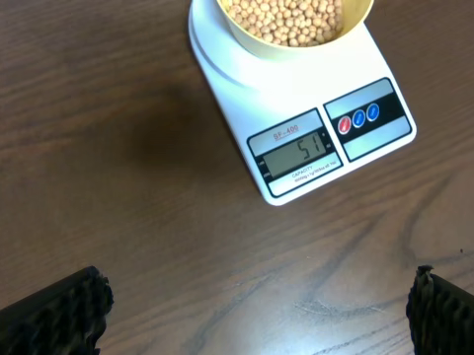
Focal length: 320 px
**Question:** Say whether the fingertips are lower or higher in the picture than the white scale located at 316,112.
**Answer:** lower

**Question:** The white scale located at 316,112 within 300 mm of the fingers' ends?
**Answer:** yes

